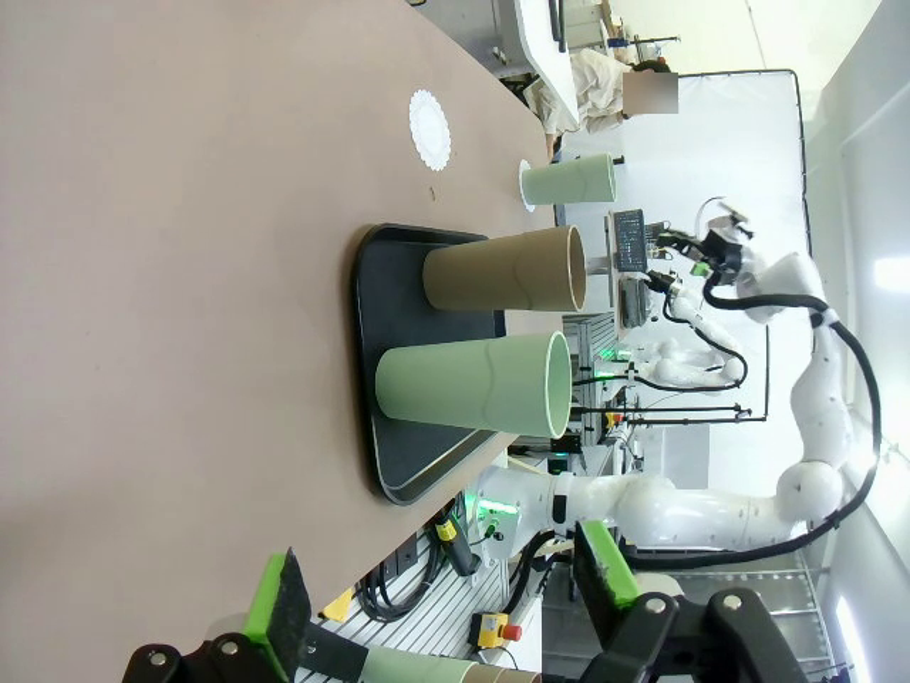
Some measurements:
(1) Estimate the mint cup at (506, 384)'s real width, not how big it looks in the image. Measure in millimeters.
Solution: 71 millimeters
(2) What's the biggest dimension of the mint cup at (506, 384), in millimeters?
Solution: 173 millimeters
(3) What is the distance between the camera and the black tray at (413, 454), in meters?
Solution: 0.516 meters
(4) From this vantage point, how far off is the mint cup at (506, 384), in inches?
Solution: 15.3 inches
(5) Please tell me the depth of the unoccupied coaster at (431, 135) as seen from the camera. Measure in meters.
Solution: 0.560 meters
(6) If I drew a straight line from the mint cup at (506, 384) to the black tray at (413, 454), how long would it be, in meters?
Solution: 0.169 meters
